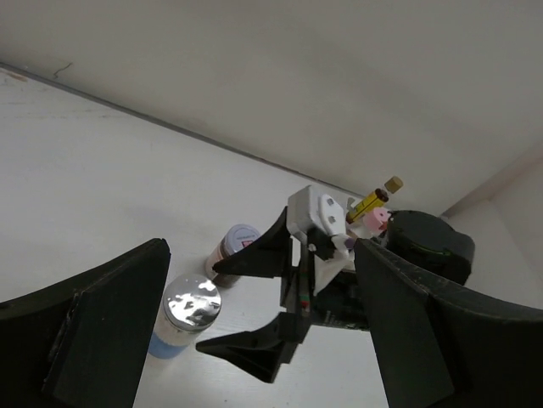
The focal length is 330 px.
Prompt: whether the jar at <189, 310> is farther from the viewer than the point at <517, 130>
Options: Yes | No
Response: No

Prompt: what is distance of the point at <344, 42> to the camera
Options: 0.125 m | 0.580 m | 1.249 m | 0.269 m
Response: 0.580 m

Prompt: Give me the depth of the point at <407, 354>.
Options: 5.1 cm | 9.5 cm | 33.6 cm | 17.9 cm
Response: 9.5 cm

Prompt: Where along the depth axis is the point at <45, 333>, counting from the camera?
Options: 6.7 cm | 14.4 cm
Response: 6.7 cm

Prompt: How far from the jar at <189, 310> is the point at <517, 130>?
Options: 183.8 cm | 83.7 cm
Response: 83.7 cm

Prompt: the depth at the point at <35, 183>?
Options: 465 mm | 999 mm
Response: 465 mm

